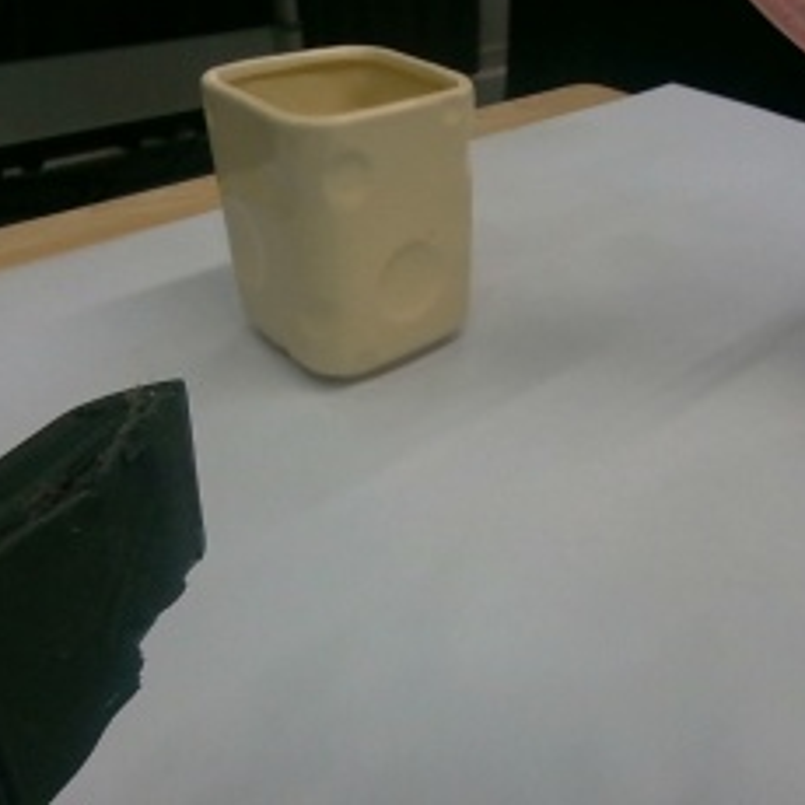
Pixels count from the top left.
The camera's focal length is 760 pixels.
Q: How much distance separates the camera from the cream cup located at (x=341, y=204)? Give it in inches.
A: It's 10.3in away.
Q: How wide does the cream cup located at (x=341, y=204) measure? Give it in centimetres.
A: Around 9.8cm across.
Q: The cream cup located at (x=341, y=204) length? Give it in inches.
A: close to 5.4in
